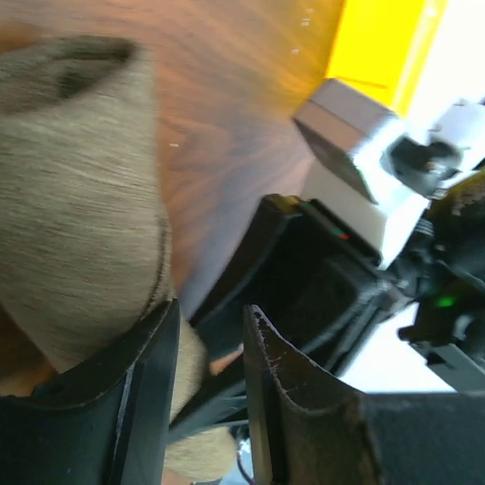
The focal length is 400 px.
<question>Looking at this photo, what's the depth of the cloth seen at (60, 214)? Use a full sentence.</question>
<answer>The estimated depth of the cloth from the camera is 0.086 m.</answer>
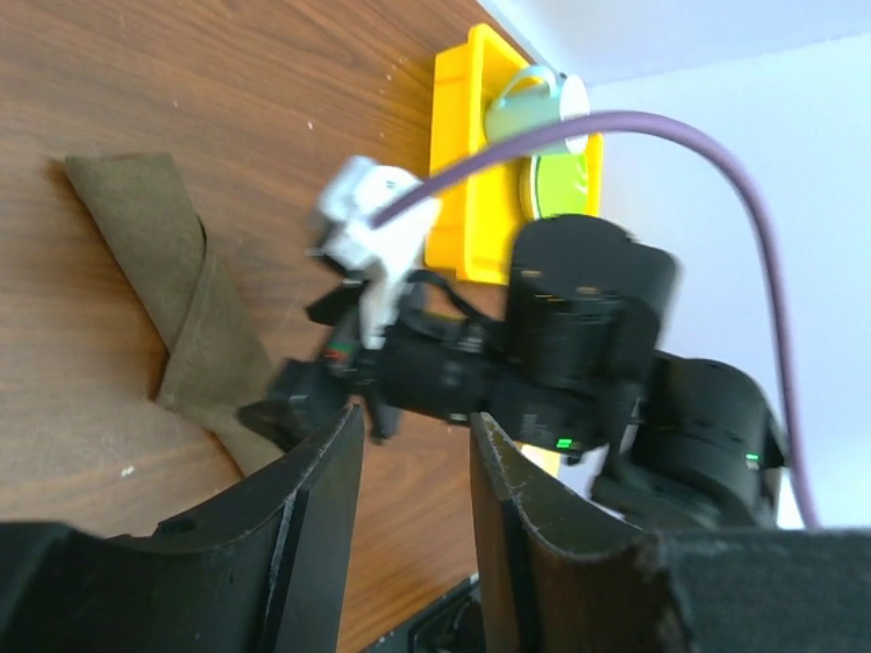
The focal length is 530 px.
<question>Looking at this photo, what's the depth of the cloth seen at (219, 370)? Use a full sentence.</question>
<answer>The estimated depth of the cloth from the camera is 0.372 m.</answer>
